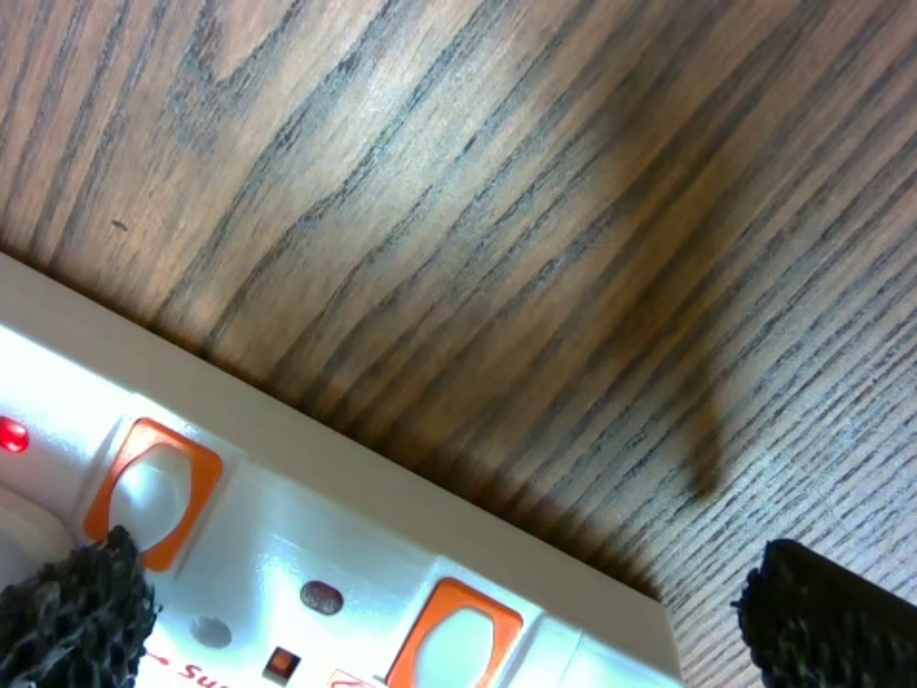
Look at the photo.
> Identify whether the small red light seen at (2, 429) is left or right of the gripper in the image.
left
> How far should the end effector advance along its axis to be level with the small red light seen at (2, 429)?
0.3 in
